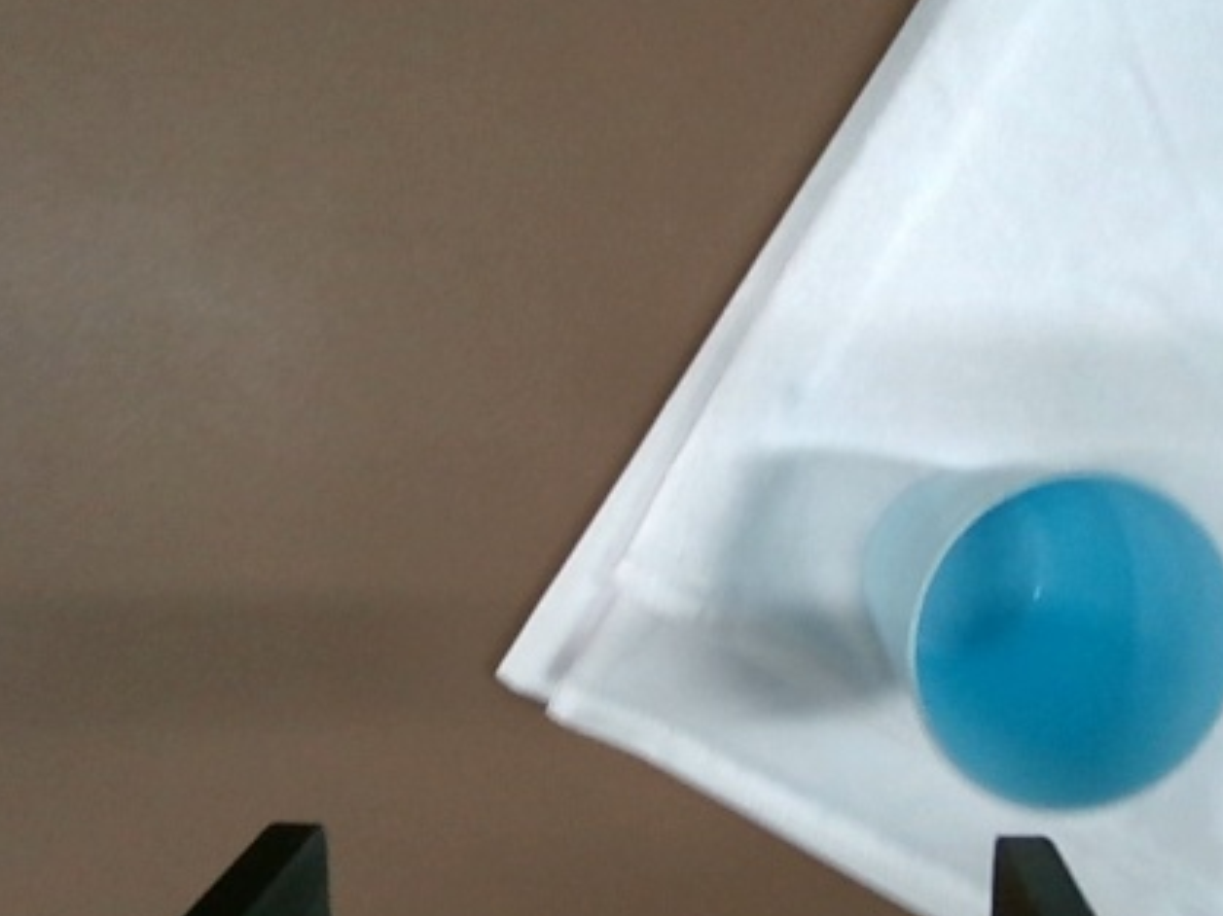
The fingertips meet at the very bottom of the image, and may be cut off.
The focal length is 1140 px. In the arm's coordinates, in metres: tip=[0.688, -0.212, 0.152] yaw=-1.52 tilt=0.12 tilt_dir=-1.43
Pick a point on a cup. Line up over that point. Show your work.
Cup: at (1058, 619)
Spot straight below the gripper: (630, 643)
Error right in the image ~ 0.119 m
Error up in the image ~ 0.003 m
Image right, in the arm's axes = (cos(yaw), sin(yaw)) = (cos(-1.52), sin(-1.52)) = (0.051, -0.999)
Image up, in the arm's axes = (-sin(yaw), cos(yaw)) = (0.999, 0.051)
Move = error right * image right + error up * image up = 0.119 * (0.051, -0.999) + 0.003 * (0.999, 0.051) = (0.009, -0.119) m
Goal = tip + move = (0.688, -0.212) + (0.009, -0.119) = (0.697, -0.331) m
Length of the move = sqrt(0.009**2 + (-0.119)**2) = 0.119 m
Lined up already (within 0.02 m)? 0.119 >= 0.02, so no
